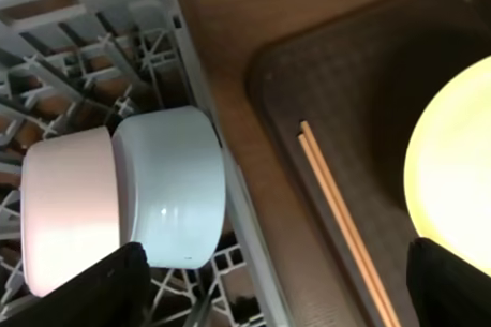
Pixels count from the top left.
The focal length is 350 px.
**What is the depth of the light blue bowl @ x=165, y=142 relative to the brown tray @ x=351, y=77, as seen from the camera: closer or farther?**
closer

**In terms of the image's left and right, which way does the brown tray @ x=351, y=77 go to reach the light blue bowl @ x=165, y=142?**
left

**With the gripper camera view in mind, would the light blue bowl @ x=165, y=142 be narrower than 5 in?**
yes

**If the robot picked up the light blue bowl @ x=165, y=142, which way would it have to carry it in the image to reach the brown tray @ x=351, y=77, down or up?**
up

